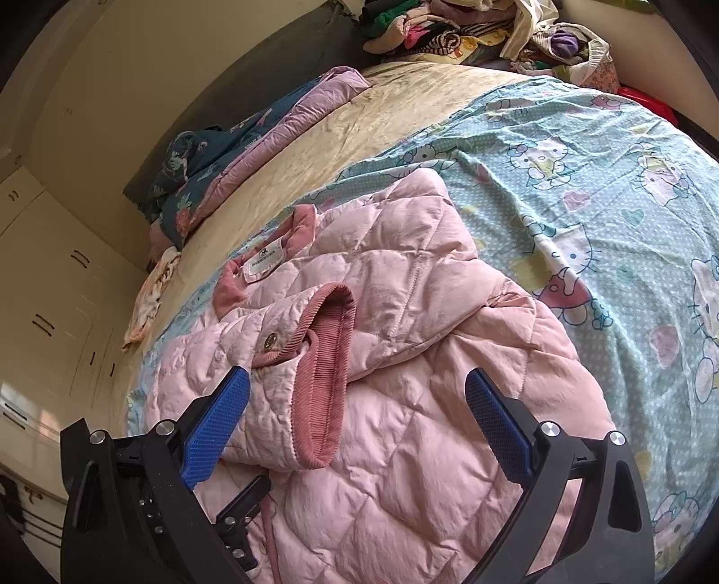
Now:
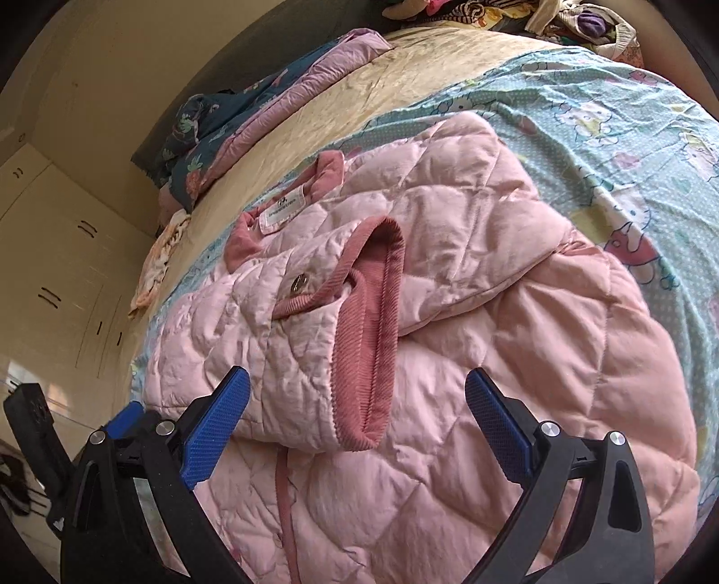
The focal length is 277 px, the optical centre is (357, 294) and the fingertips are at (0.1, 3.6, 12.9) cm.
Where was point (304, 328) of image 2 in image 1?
[273, 378]
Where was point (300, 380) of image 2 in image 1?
[270, 417]
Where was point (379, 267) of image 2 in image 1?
[335, 325]
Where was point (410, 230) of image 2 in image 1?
[360, 292]
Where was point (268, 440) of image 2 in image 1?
[251, 463]
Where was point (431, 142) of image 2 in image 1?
[386, 204]
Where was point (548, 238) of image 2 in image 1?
[477, 295]
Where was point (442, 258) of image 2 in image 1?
[384, 317]
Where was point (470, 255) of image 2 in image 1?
[408, 314]
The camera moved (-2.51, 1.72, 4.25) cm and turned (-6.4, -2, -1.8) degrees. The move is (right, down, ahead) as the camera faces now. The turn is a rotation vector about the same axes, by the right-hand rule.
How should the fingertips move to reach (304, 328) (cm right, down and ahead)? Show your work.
In image 1: (273, 378)
Lens distortion: too large to triangulate
Depth ≈ 14.6 cm
Right of the camera = (x − centre x) × depth ÷ focal length = (304 − 357) × 14.6 ÷ 277 = -2.8 cm
Down from the camera = (y − centre y) × depth ÷ focal length = (328 − 294) × 14.6 ÷ 277 = 1.8 cm
From the fingertips = (right, down, depth) − fingertips = (-2.8, 1.8, 14.6) − (0.1, 3.6, 12.9) = (-2.9, -1.8, 1.7) cm
Between the fingers? no
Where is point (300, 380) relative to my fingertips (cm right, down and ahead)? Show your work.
In image 1: (270, 417)
Lens distortion: too large to triangulate
Depth ≈ 13.2 cm
Right of the camera ≈ -2.9 cm
Down from the camera ≈ 4.3 cm
From the fingertips = (right, down, depth) − fingertips = (-2.9, 4.3, 13.2) − (0.1, 3.6, 12.9) = (-3.0, 0.7, 0.3) cm
Between the fingers? maybe
